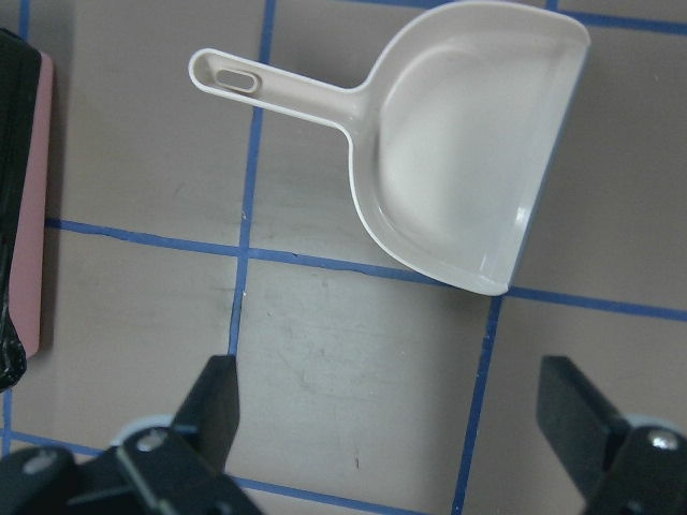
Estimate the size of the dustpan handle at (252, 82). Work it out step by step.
Real size ≈ 15.2 cm
Opposite edges: (189, 64), (356, 113)
Size in pixels = √((356 − 189)² + (113 − 64)²) = 174 px
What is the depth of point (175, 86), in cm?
46.6
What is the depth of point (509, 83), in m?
0.443
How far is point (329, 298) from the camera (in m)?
0.471
